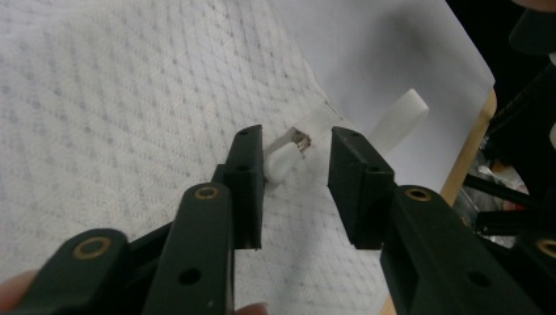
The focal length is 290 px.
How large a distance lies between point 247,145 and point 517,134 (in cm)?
162.7

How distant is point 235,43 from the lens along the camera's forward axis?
13.1 centimetres

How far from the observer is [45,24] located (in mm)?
97

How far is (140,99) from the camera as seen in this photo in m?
0.106

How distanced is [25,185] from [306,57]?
129mm

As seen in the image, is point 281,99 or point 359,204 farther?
point 281,99

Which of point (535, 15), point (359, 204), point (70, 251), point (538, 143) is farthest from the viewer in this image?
point (538, 143)

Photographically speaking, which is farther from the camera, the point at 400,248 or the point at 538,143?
the point at 538,143

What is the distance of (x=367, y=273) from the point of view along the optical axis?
13.6 cm

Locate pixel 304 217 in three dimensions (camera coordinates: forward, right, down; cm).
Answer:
(12.5, 1.2, 2.6)

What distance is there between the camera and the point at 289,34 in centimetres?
14.6

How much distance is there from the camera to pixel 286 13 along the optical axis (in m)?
0.153

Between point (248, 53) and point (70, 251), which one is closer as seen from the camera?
point (70, 251)

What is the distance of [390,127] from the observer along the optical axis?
11.9 cm

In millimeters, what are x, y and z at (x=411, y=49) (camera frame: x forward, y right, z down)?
(205, 96, -78)

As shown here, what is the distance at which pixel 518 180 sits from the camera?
1341 millimetres

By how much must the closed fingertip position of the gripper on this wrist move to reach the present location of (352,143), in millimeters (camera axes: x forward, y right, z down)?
(-18, 15, -7)

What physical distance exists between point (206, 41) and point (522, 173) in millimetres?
1663

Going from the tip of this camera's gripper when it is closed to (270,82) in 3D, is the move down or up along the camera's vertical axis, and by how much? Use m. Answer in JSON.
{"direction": "up", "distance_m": 0.038}

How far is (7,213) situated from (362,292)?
13.6 cm

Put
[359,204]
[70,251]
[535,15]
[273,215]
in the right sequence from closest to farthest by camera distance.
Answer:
[70,251], [359,204], [273,215], [535,15]

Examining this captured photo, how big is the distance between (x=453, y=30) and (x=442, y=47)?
0.104 feet

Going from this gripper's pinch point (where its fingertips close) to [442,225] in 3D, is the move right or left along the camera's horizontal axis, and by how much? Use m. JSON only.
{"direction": "right", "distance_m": 0.027}

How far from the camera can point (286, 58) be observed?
0.141 metres

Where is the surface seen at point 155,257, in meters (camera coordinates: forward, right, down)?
(0.064, -0.028, 0.023)

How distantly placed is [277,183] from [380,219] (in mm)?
46

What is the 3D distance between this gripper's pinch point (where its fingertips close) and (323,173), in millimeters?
23
